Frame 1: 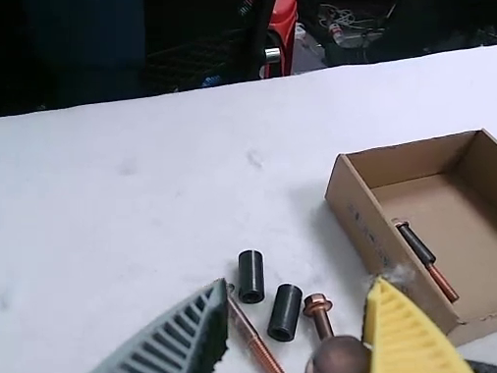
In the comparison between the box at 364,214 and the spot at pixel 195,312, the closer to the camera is the spot at pixel 195,312.
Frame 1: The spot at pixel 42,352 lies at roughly 29.0 cm from the camera.
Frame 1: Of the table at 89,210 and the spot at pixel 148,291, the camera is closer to the spot at pixel 148,291.
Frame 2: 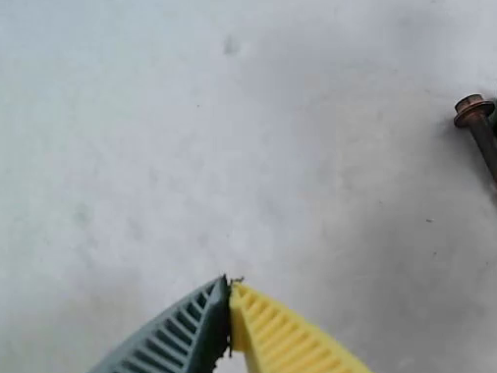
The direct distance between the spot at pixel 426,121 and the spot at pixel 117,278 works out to 18.4 cm.
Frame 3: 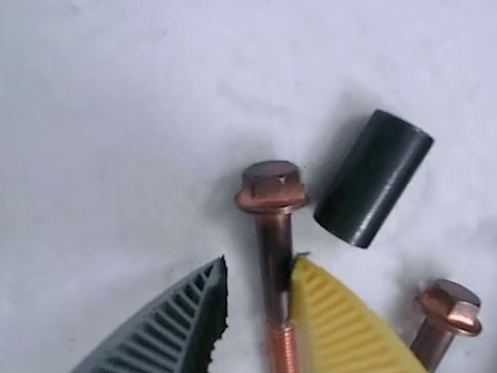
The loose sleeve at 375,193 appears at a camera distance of 13.1 cm.
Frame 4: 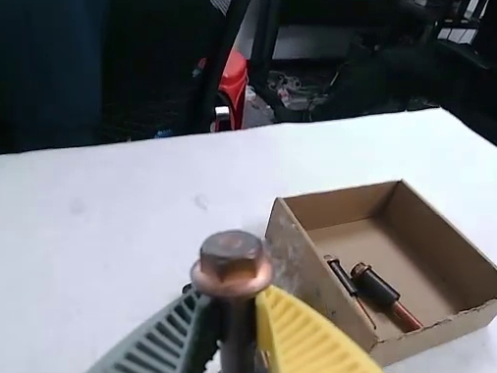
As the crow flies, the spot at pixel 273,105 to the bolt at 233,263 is 209.1 cm.
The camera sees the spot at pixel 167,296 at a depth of 39.6 cm.
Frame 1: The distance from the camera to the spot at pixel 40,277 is 33.0 cm.
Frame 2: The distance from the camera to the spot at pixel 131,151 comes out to 24.2 cm.
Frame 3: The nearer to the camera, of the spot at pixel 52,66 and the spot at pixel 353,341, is the spot at pixel 353,341.
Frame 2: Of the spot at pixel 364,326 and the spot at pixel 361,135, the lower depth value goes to the spot at pixel 364,326.
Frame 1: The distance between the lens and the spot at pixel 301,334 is 29.9 cm.
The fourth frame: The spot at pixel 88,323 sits 36.8 cm from the camera.
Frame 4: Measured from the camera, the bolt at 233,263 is 11.7 cm away.
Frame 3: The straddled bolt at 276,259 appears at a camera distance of 13.6 cm.
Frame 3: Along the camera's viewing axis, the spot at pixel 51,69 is 13.8 cm out.
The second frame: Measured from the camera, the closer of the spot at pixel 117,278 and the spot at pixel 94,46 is the spot at pixel 117,278.
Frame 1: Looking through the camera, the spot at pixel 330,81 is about 53.5 cm away.
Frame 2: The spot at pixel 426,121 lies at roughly 24.8 cm from the camera.
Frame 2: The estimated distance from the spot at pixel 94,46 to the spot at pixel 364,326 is 22.5 cm.
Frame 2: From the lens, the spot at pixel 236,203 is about 22.3 cm away.
